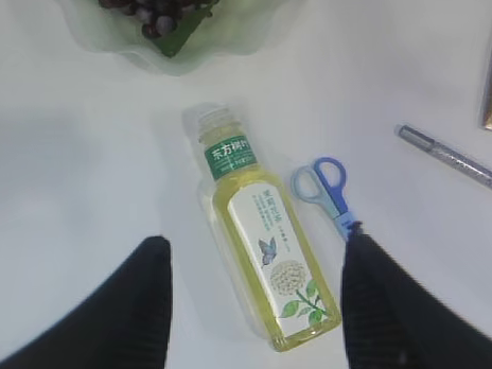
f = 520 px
Prompt: Along the approach axis only, how far from the fingertips to the bottle at (296, 306)?
Options: 0.05 metres | 0.11 metres | 0.23 metres
Response: 0.23 metres

Prompt: How far above or below the gripper's pointing line is the bottle at (296, 306) in the wrist camera image?
Options: 0.20 metres up | 0.20 metres down
Response: 0.20 metres down

Prompt: What side-to-side motion aligns the claw with the bottle at (296, 306)?
Options: 0.03 metres right | 0.03 metres left
Response: 0.03 metres right

Prompt: Right or left: which way to slide the gripper toward the scissors at (329, 197)?
Options: left | right
Response: right

Prompt: Relative to my fingertips, how far to the side is the silver glitter glue stick at (450, 157)?
Options: 0.19 metres left | 0.19 metres right
Response: 0.19 metres right

Prompt: depth from camera for the scissors at (329, 197)
Options: 0.49 metres | 0.92 metres
Response: 0.49 metres

Prompt: How far forward along the gripper's pointing direction does the silver glitter glue stick at (450, 157) sit relative to the gripper's fingertips?
Options: 0.36 metres | 1.43 metres | 0.72 metres
Response: 0.36 metres

